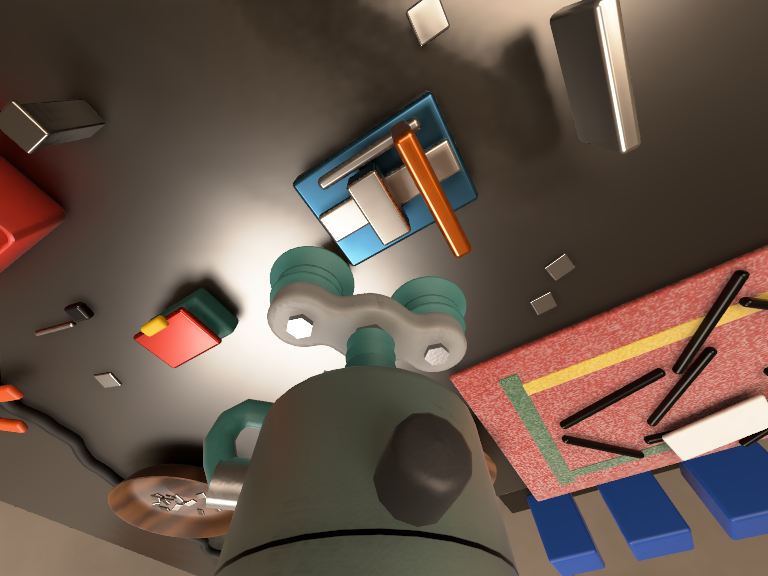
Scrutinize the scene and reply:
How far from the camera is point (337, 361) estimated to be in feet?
1.46

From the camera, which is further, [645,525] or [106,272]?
[645,525]

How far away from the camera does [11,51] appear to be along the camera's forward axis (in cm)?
25.5

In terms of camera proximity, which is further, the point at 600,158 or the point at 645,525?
the point at 645,525

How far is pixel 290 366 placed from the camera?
446 mm

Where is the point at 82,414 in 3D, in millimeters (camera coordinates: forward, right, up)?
(490, -450, -189)

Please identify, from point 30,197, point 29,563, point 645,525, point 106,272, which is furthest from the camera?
point 29,563

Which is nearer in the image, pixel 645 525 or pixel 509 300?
pixel 509 300

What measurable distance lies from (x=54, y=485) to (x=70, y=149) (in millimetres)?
650

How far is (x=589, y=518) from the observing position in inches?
64.66

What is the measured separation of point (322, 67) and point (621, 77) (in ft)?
0.69

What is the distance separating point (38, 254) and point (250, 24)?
1.072 ft

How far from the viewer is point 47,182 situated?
30.9 cm

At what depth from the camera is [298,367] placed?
0.45 meters

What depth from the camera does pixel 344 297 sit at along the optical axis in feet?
0.37

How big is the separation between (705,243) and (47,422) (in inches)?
34.95

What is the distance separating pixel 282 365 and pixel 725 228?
1.763 feet

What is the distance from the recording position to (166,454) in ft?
1.81

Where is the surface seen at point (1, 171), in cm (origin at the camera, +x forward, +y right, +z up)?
(28.7, -33.4, 10.2)

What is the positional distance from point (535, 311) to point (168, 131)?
0.42 meters

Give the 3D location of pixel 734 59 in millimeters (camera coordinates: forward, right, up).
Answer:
(269, 287, 187)

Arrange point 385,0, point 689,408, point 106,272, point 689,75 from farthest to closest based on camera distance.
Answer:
point 689,408
point 106,272
point 689,75
point 385,0

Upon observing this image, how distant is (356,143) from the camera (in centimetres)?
27.3
